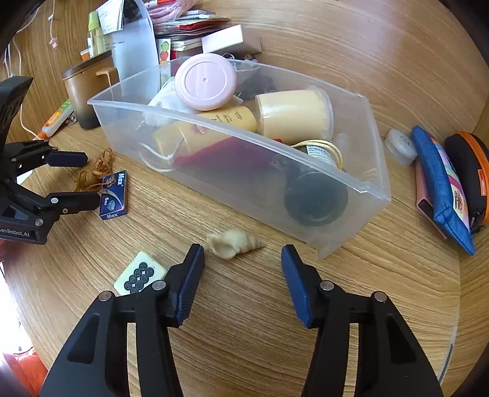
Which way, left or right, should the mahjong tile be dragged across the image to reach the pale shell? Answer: right
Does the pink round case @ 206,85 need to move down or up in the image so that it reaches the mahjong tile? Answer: down
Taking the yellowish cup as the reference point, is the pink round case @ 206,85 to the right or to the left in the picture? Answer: left
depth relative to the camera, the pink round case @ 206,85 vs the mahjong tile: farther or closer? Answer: farther
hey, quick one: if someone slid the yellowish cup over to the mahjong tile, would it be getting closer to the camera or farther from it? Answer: closer
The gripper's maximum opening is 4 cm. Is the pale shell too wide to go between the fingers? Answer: No
